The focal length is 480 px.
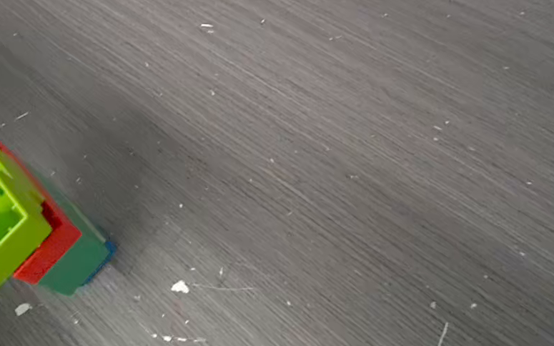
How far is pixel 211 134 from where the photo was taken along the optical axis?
1.125 ft

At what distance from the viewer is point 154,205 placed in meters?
0.33

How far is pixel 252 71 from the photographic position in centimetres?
35.9

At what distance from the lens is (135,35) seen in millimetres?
382

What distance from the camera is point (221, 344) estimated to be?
0.29 metres

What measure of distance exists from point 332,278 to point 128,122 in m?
0.18

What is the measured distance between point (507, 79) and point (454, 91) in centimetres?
3.6

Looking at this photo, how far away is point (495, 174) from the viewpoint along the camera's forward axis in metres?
0.32

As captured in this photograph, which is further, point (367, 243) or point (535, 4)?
point (535, 4)

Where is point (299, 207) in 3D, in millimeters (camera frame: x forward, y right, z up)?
(320, 13, -19)

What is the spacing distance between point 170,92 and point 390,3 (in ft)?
0.60

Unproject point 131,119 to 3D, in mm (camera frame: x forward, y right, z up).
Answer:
(353, -112, 38)

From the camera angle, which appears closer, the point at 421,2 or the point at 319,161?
the point at 319,161

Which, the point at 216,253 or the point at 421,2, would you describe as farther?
the point at 421,2

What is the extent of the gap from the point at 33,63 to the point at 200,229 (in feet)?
0.67

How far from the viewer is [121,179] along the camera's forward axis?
0.34 m

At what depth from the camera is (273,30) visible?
37.1cm
